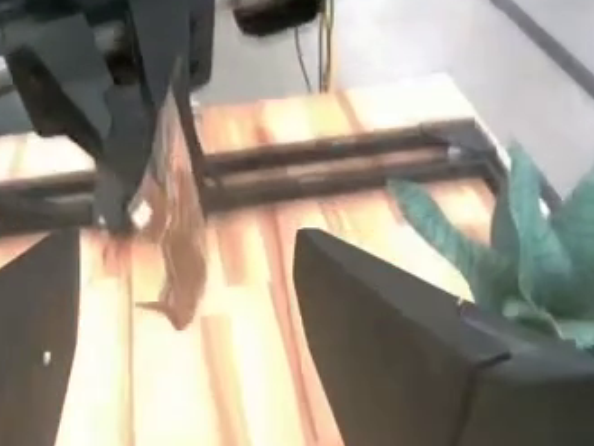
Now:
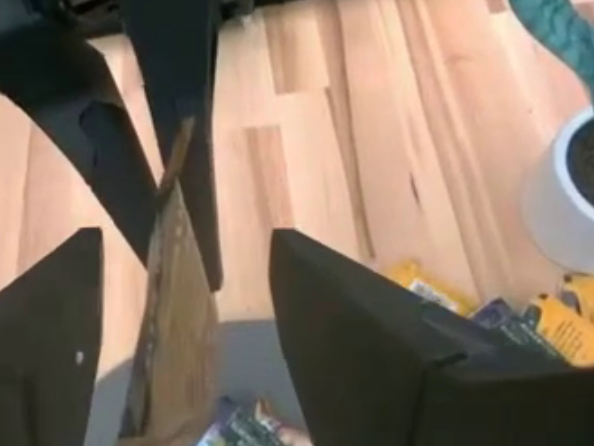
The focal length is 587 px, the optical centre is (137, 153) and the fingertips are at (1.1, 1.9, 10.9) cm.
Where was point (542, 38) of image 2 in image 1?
[429, 241]
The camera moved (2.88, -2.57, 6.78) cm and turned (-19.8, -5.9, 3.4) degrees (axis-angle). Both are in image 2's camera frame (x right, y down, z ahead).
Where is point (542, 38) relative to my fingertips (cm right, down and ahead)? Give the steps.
Match in image 1: (429, 241)
Lens distortion: small, but the shift is too small to rely on once the turn is undone
Estimated depth ≈ 27.2 cm
Right of the camera ≈ 19.0 cm
Down from the camera ≈ -5.4 cm
Offset = (right, down, depth) - fingertips = (19.0, -5.4, 27.2) - (1.1, 1.9, 10.9) = (17.9, -7.3, 16.3) cm
Is that point where the fingertips would close? no
